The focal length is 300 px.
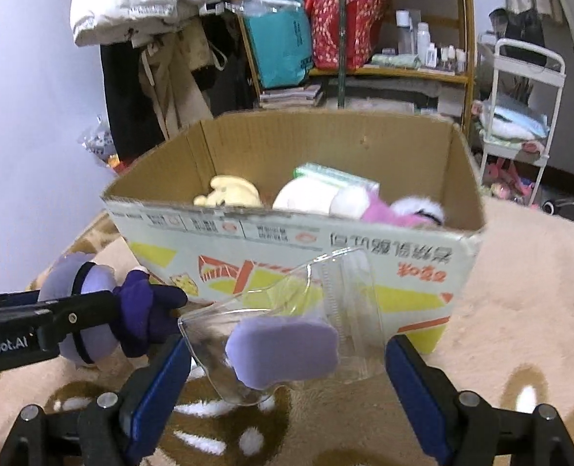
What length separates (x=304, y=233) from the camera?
0.141 metres

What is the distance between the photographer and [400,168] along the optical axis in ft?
0.810

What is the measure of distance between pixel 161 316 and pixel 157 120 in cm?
97.2

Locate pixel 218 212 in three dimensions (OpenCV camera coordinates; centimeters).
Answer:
(-3.5, -1.1, 15.2)

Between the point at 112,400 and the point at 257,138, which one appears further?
the point at 257,138

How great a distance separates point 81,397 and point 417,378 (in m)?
0.267

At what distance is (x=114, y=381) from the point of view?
0.199 m

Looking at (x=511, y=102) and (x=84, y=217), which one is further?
(x=84, y=217)

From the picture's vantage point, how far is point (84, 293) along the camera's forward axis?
148 mm

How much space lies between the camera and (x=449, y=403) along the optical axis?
0.064 metres

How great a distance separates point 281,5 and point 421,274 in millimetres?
872

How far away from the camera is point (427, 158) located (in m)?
0.231

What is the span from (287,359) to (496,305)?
19.8 cm

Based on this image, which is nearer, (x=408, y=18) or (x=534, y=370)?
(x=534, y=370)

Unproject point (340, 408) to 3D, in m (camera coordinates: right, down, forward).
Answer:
(0.035, 0.113, 0.168)

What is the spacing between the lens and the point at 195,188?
0.297 m

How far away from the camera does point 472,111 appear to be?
689 millimetres

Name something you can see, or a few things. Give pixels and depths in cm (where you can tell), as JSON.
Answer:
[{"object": "lilac sponge", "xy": [285, 349], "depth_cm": 10.0}, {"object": "clear plastic pack", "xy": [329, 325]}, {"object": "white cart", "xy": [524, 97]}, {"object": "wooden shelf", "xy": [387, 19], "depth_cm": 73.3}]
